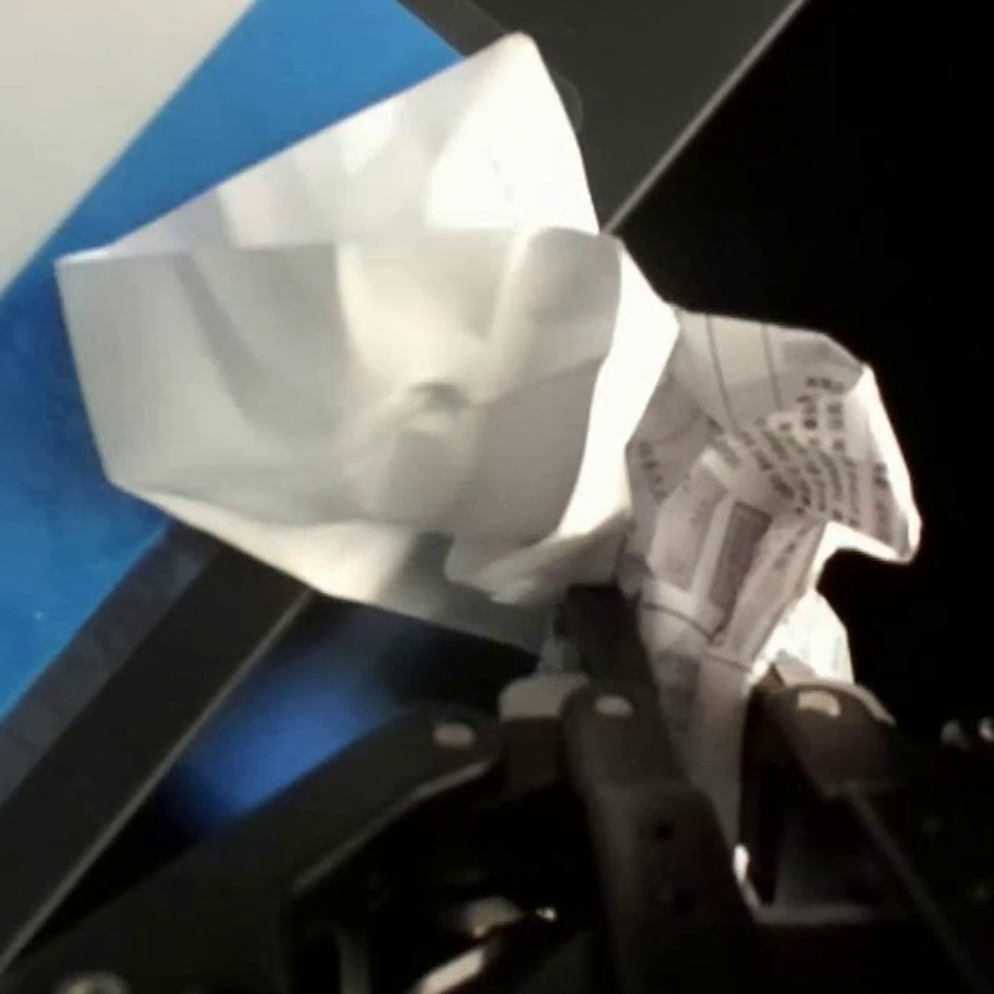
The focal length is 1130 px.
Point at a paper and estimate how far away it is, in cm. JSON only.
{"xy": [410, 395], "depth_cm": 14.9}
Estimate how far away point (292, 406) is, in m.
0.148
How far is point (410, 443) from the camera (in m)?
0.152
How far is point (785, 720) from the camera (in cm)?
12.6
